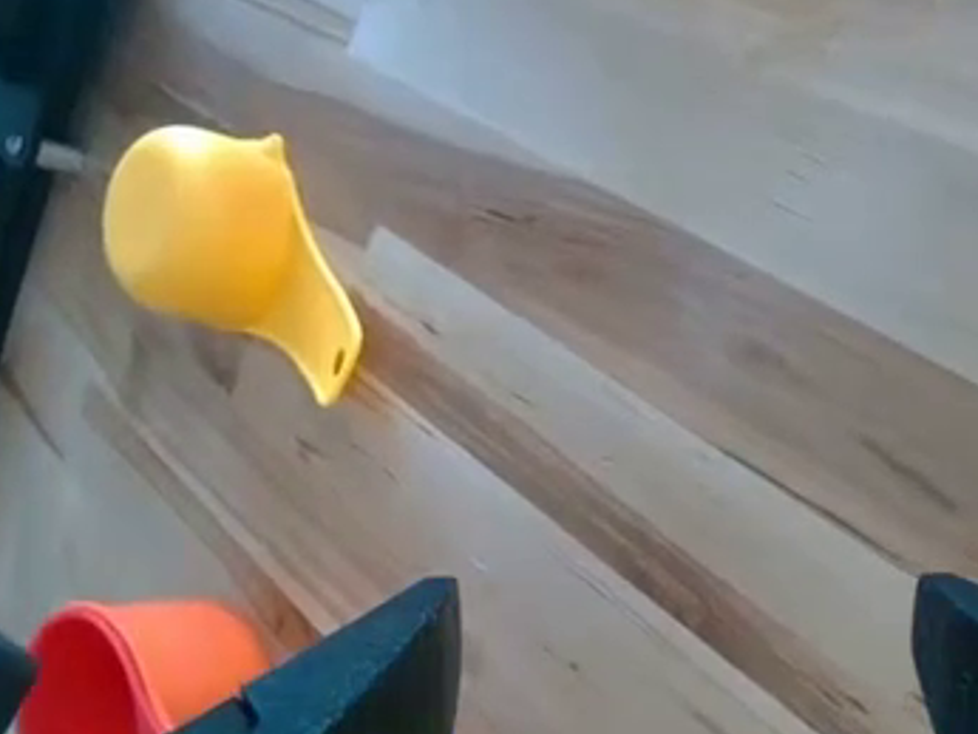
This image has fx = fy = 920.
lateral move to align with the orange cup @ [148, 661] (centimeters; count right as positive) = -15.5
hand-frame displacement to the yellow cup @ [216, 259] (centimeters; count right and up and forward as positive) = -14.6, 0.8, 22.2
the orange cup @ [148, 661] forward distance from tips along the tool axis (centimeters) = 14.8
wrist frame vert delta from the tool axis to the orange cup @ [148, 661] (centimeters; count up as positive) = -10.5
